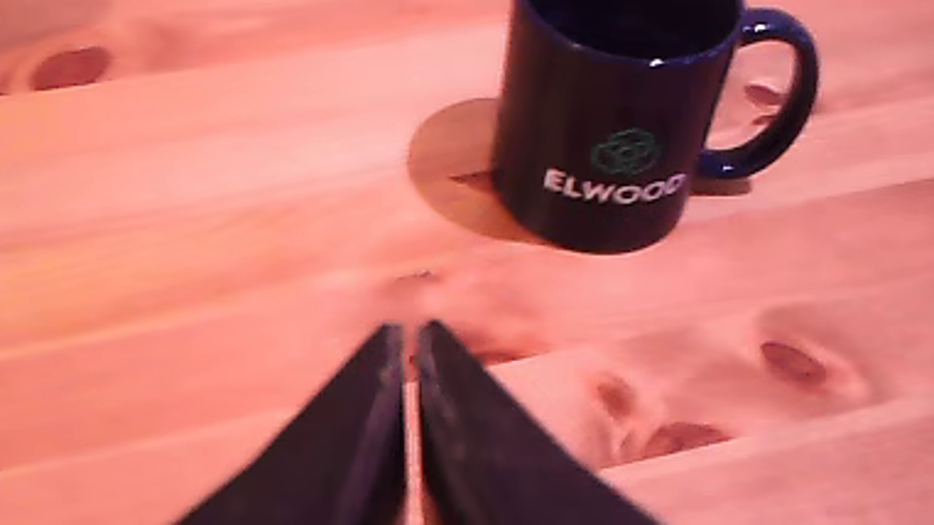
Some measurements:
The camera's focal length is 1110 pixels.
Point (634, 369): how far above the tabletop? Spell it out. zero centimetres
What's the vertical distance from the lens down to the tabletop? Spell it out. thirty-two centimetres
